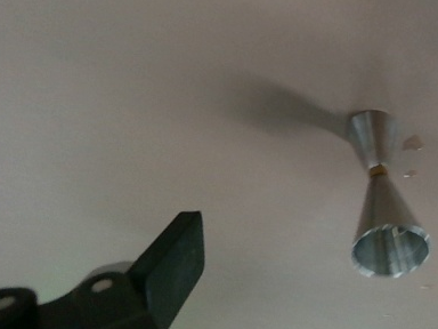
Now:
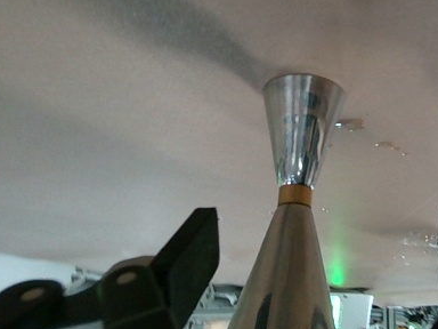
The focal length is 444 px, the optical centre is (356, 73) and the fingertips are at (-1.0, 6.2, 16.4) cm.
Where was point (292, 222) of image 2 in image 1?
[380, 184]
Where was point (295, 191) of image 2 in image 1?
[376, 169]
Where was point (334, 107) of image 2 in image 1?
[389, 125]
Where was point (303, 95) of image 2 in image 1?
[367, 122]
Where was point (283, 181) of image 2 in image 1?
[369, 168]
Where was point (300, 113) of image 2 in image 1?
[367, 132]
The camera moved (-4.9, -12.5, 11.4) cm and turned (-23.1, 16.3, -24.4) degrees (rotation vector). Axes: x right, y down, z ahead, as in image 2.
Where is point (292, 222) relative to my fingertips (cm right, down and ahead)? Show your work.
In image 1: (380, 184)
Lens distortion: small
Corrected for the turn = (380, 184) rotated by (23.1, -16.3, 24.4) degrees = (244, -21)
Disparity in y = -21 − 222 = -243 px
Pixels from centre = -21 − 73 = -94 px
Depth = (focal length × move down − pixels from centre × move ahead) ÷ disparity = (444 × (-12.5) − (-94) × 11.4) ÷ (-243) = (-5550 − (-1071.6)) ÷ (-243) = -4478.4 ÷ (-243) = 18.4 cm
Right of the camera = (x − centre x) × depth ÷ focal length = (292 − 356) × 18.4 ÷ 444 = -2.7 cm
Down from the camera = (y − centre y) × depth ÷ focal length = (222 − 73) × 18.4 ÷ 444 = 6.2 cm
Offset = (right, down, depth) − fingertips = (-2.7, 6.2, 18.4) − (-1.0, 6.2, 16.4) = (-1.7, 0.0, 2.0) cm
Would closing now pinch that exact spot? no
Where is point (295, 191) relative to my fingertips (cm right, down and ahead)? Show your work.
In image 1: (376, 169)
Lens distortion: small
Corrected for the turn = (376, 169) rotated by (23.1, -16.3, 24.4) degrees = (246, -36)
Disparity in y = -36 − 191 = -227 px
Pixels from centre = -36 − 73 = -109 px
Depth = (focal length × move down − pixels from centre × move ahead) ÷ disparity = (444 × (-12.5) − (-109) × 11.4) ÷ (-227) = (-5550 − (-1242.6)) ÷ (-227) = -4307.4 ÷ (-227) = 19.0 cm
Right of the camera = (x − centre x) × depth ÷ focal length = (295 − 356) × 19.0 ÷ 444 = -2.6 cm
Down from the camera = (y − centre y) × depth ÷ focal length = (191 − 73) × 19.0 ÷ 444 = 5.0 cm
Offset = (right, down, depth) − fingertips = (-2.6, 5.0, 19.0) − (-1.0, 6.2, 16.4) = (-1.6, -1.2, 2.6) cm
Would closing now pinch that exact spot? no
